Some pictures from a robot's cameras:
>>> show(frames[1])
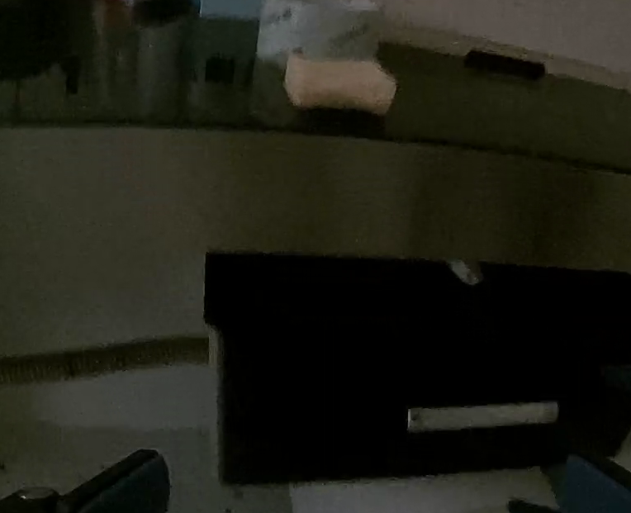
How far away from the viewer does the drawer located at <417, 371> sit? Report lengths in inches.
~19.0 inches.
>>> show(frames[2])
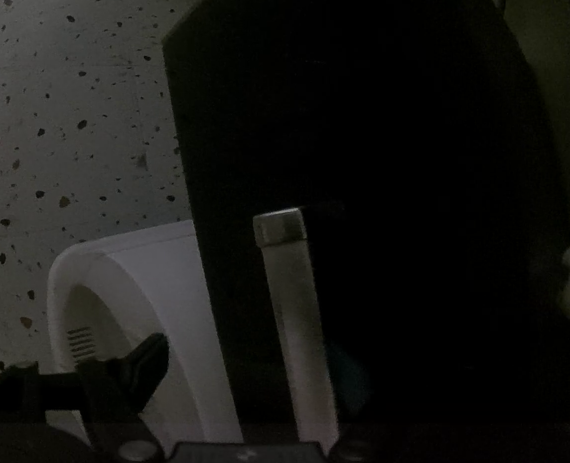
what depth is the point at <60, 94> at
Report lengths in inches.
~20.1 inches.
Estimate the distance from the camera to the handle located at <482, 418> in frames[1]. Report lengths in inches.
~20.0 inches.
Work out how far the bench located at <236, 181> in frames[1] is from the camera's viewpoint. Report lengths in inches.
~11.8 inches.
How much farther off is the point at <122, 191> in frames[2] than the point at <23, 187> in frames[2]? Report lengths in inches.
~5.0 inches.
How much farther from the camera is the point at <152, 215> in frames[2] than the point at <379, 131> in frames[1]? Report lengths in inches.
12.4 inches.
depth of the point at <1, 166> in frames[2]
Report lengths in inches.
~17.2 inches.
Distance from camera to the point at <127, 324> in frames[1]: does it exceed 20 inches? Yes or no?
Yes.
